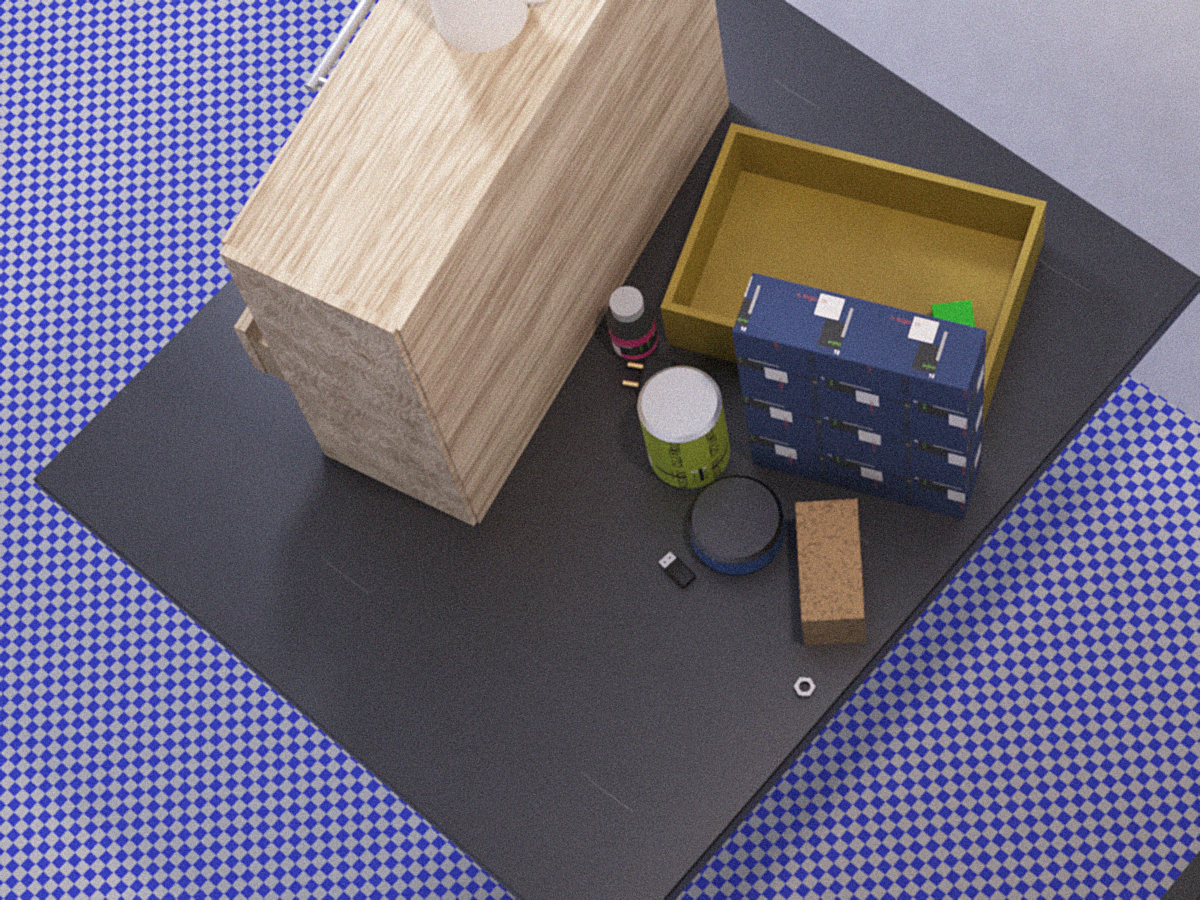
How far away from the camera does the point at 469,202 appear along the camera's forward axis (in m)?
2.076

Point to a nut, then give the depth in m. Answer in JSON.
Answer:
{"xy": [802, 682], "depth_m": 2.292}

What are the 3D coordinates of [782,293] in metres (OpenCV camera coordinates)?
(0.149, -0.128, 2.149)

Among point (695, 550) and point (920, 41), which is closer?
point (695, 550)

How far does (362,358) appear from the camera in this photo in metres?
2.131

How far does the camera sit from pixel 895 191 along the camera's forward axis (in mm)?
2441

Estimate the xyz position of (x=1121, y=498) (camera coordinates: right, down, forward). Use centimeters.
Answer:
(61.9, 5.8, 312.9)

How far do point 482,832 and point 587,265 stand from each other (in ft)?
1.679

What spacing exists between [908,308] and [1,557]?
53.22 inches

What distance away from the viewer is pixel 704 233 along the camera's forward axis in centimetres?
243.1

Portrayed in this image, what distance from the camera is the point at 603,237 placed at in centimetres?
237.4

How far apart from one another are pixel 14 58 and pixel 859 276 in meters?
1.570

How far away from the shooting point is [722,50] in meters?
2.569

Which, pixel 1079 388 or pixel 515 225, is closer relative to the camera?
pixel 515 225

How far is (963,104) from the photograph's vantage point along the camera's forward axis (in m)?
2.951

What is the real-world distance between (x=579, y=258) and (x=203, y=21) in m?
1.387

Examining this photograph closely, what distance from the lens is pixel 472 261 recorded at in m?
2.114
